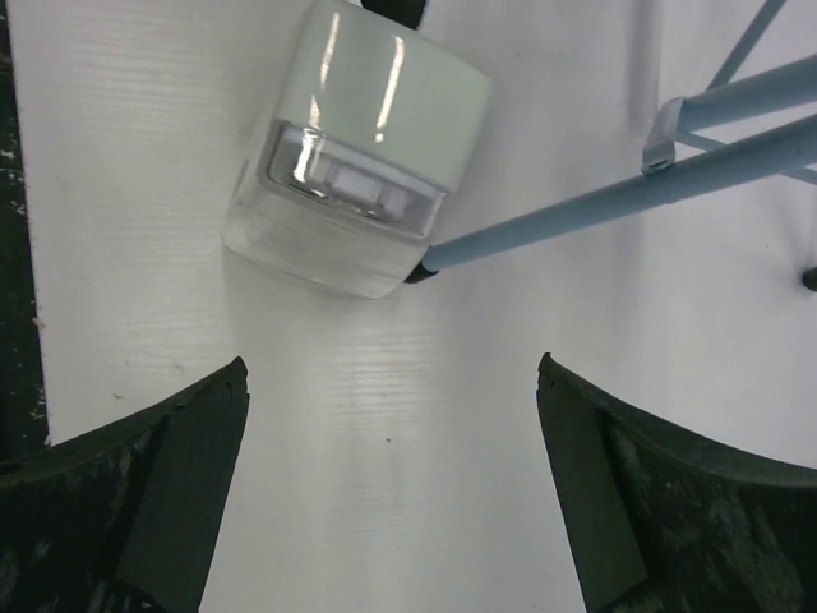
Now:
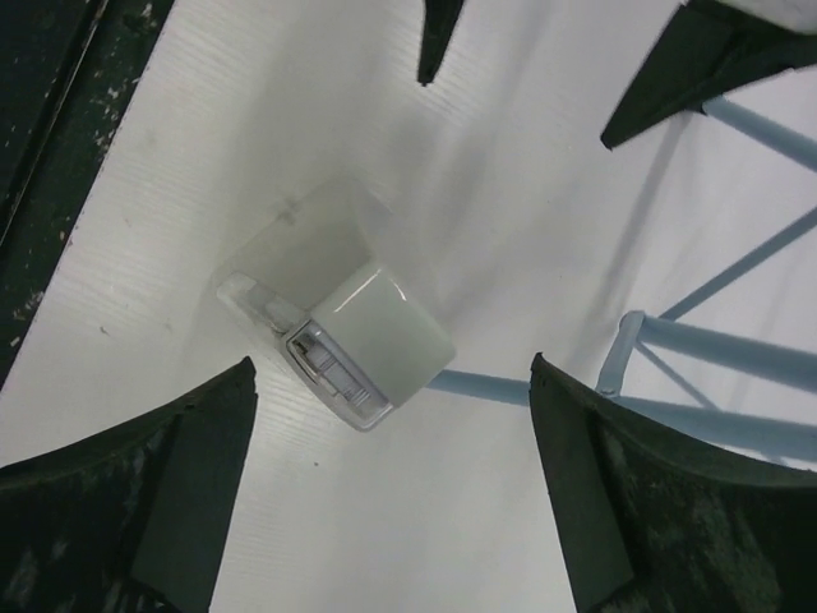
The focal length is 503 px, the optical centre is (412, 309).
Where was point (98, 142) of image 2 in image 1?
[20, 211]
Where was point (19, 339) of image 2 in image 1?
[49, 436]
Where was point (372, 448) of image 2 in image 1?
[439, 402]
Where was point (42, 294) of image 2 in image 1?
[43, 385]
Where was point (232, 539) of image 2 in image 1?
[340, 543]
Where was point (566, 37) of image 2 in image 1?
out of view
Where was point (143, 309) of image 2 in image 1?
[145, 359]
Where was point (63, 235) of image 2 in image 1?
[35, 320]
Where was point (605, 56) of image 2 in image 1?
out of view
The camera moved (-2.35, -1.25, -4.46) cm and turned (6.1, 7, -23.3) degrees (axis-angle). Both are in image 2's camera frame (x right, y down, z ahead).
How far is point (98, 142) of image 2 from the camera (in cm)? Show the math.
Same point in image 1: (20, 211)
Lens distortion: small
Corrected for the turn = (20, 211) rotated by (-6.1, -7, 23.3) degrees = (-4, 88)
Parallax in x = -4 - 98 = -102 px
Pixels from centre = -4 - 412 = -416 px
Depth = (focal length · move right - pixels from centre · move ahead) / parallax = (503 · (-2.35) - (-416) · (-4.46)) / (-102) = (-1182.05 - 1855.36) / (-102) = -3037.41 / (-102) = 29.8 cm
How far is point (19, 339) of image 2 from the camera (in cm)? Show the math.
Same point in image 1: (49, 436)
Lens distortion: small
Corrected for the turn = (49, 436) rotated by (-6.1, -7, 23.3) degrees = (-97, 321)
Parallax in x = -97 - 19 = -116 px
Pixels from centre = -97 - 412 = -509 px
Depth = (focal length · move right - pixels from centre · move ahead) / parallax = (503 · (-2.35) - (-509) · (-4.46)) / (-116) = (-1182.05 - 2270.14) / (-116) = -3452.19 / (-116) = 29.8 cm
